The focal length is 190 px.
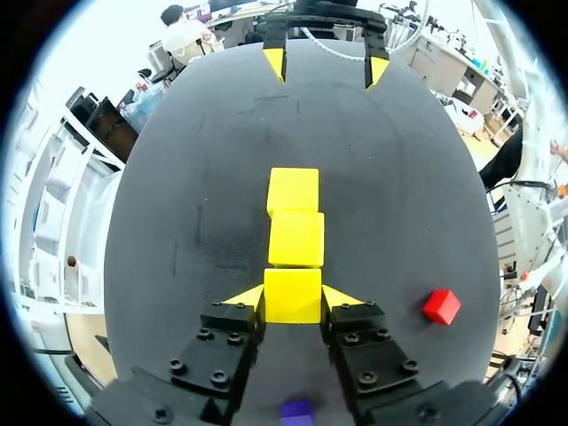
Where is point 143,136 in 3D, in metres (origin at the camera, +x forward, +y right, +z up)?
(0.272, -0.314, 0.171)

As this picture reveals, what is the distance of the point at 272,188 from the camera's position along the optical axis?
0.375 ft

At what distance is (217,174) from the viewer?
0.224 m

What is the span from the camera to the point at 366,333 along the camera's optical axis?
70 millimetres

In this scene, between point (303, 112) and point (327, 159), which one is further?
point (303, 112)

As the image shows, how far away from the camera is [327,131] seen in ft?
0.783

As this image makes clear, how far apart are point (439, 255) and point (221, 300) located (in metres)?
0.262

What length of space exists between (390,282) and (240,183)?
206mm

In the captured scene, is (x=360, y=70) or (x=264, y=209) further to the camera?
(x=360, y=70)

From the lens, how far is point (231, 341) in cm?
6.5

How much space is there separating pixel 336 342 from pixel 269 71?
1.449 feet

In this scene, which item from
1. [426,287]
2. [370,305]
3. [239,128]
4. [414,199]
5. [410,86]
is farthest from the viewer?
[410,86]

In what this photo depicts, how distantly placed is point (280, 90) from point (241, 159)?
162mm

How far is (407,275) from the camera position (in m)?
0.173

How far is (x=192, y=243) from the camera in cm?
19.6

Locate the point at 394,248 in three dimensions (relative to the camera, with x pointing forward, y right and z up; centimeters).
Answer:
(18.4, 11.3, -3.4)

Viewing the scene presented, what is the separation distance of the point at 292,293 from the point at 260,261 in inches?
3.43

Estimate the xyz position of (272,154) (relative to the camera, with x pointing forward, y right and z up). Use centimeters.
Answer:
(22.9, -2.5, 8.0)

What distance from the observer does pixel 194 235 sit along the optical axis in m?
0.199

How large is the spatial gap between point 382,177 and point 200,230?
9.10 inches

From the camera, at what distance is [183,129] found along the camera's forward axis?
0.262m

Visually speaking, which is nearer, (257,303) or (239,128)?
(257,303)

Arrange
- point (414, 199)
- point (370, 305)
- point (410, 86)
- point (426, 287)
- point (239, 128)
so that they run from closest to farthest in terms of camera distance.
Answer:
point (370, 305) < point (426, 287) < point (414, 199) < point (239, 128) < point (410, 86)
